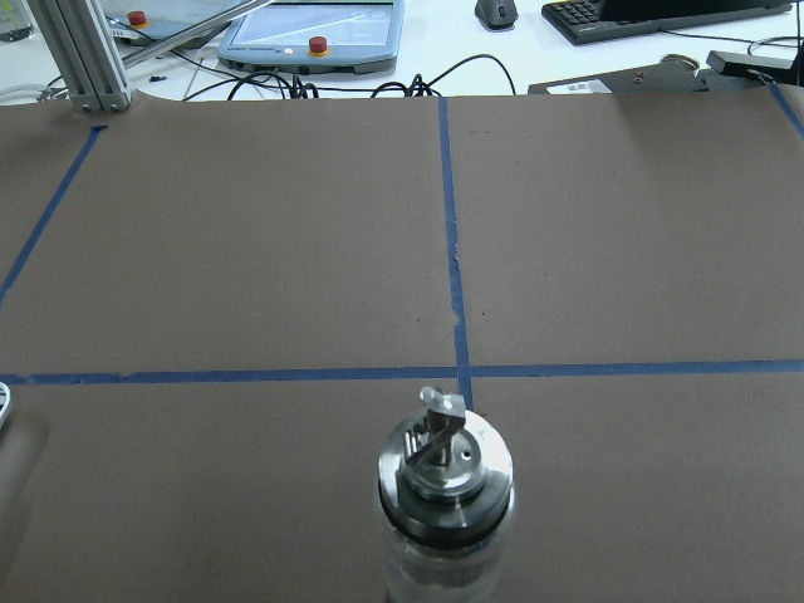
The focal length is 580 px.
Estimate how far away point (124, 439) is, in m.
0.414
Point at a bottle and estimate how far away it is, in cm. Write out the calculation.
Location: (447, 503)
Endpoints: (380, 494), (514, 494)
Size in pixels = 514 - 380 = 134 px
Actual size ≈ 5.1 cm
Distance from the camera = focal length * actual size / size in pixels = 580 * 5.1 / 134 = 22.1 cm
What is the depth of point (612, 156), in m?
0.625
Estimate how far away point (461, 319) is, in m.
0.481
